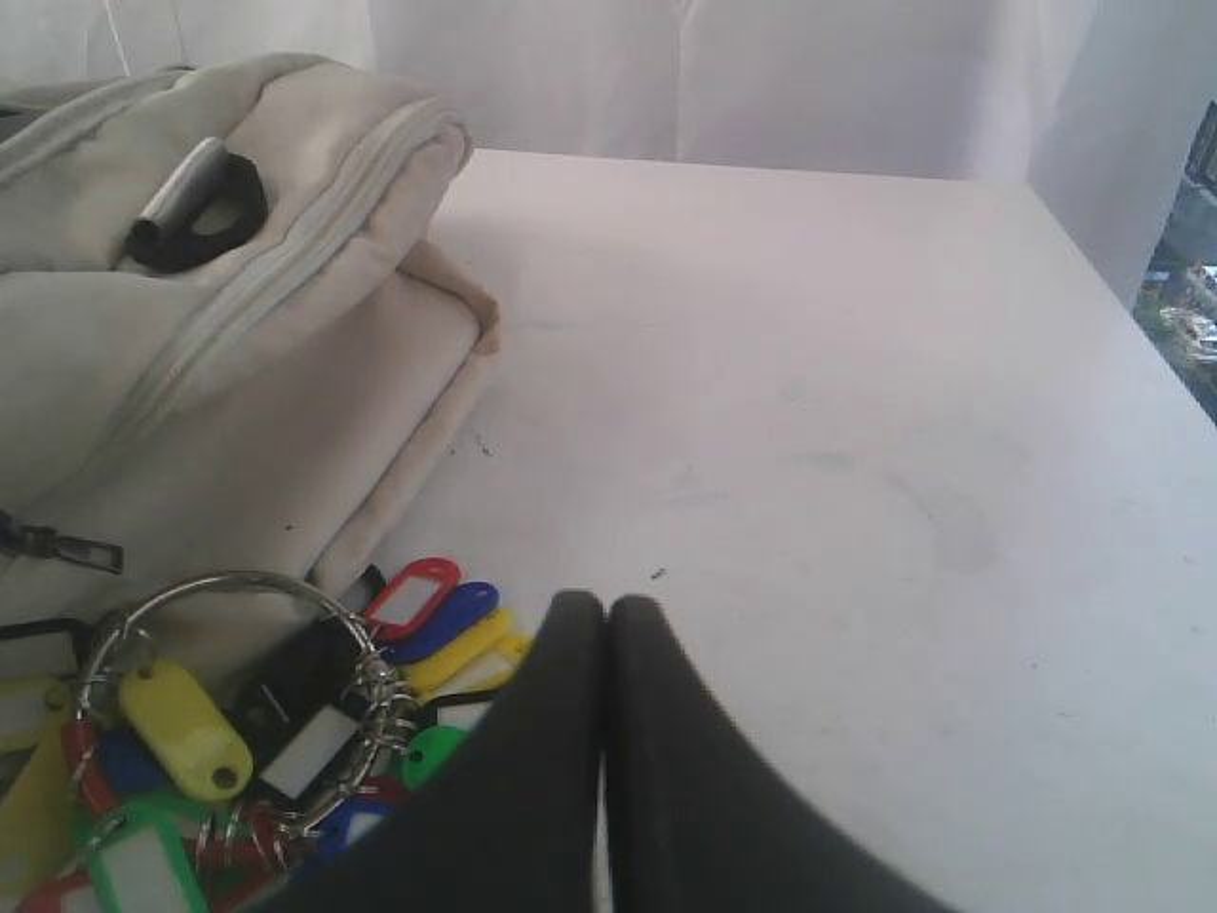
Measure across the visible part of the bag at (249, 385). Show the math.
Real size ≈ 17.0 cm
Endpoints: (249, 61), (249, 567)
Apparent size = 567 − 61 = 506 px
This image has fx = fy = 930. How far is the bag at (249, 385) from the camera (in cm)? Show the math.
Distance from the camera = focal length × real size / apparent size = 930 × 17.0 / 506 = 31.2 cm
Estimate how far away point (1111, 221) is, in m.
0.747
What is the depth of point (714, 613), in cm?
33.8
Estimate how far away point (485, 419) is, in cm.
42.8
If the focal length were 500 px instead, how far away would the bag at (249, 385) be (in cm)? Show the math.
Distance from the camera = focal length × real size / apparent size = 500 × 17.0 / 506 = 16.8 cm
